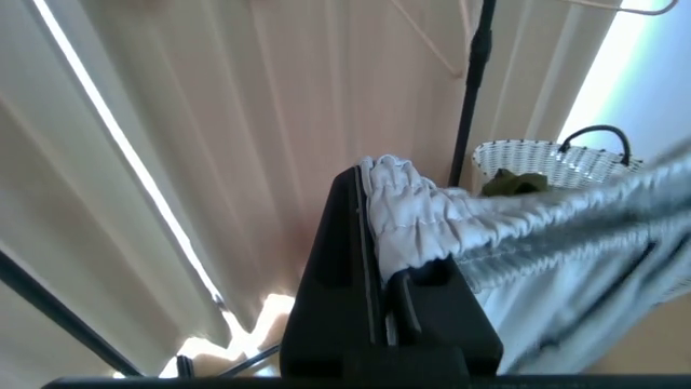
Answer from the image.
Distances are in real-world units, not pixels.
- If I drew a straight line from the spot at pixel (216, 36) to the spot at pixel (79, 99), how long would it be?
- approx. 0.209m
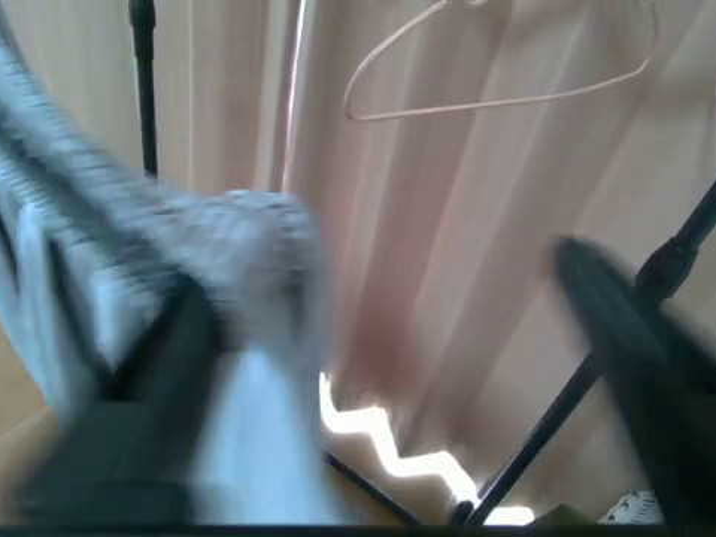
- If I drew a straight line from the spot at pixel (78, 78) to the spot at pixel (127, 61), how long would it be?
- approx. 0.130m
